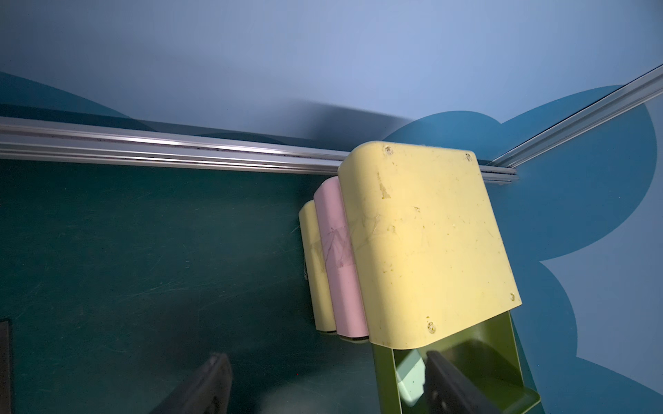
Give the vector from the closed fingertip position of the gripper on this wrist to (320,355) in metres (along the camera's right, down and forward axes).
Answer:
(-0.014, 0.165, 0.278)

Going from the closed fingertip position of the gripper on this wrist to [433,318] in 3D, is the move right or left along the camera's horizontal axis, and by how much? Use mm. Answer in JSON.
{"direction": "right", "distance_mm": 96}

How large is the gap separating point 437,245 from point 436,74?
0.834ft

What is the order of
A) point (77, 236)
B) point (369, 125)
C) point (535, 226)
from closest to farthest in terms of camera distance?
point (77, 236) → point (369, 125) → point (535, 226)

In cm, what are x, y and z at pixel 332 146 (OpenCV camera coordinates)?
(0.5, -12.7, 47.0)

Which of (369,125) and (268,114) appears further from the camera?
(369,125)

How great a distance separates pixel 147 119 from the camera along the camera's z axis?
336 millimetres

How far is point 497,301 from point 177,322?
0.399 m

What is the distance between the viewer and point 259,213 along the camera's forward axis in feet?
1.307

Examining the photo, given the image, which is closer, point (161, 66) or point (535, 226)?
point (161, 66)

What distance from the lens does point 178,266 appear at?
1.083 ft

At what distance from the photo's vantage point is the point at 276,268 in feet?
1.262

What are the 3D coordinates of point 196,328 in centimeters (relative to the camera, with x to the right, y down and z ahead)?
(-18.3, 14.9, 31.9)

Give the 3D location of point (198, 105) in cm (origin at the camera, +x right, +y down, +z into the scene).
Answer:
(-18.6, -14.3, 32.8)

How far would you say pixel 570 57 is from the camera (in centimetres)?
35.8

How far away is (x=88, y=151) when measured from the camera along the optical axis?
0.936 feet

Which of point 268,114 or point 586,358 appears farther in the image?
point 586,358

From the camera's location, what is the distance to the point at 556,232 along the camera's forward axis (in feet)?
1.901

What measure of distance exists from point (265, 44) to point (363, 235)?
231 mm

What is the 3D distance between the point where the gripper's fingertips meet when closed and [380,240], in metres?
0.144

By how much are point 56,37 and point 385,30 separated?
338mm

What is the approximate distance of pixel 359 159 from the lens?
0.244m

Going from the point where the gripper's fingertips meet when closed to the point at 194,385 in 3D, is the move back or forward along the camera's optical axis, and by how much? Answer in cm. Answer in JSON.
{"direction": "back", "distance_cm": 2.3}

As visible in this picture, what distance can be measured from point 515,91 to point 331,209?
39.8cm

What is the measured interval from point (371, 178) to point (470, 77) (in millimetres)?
275

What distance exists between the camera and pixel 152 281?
31.3 centimetres

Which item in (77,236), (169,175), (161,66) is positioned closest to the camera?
(161,66)
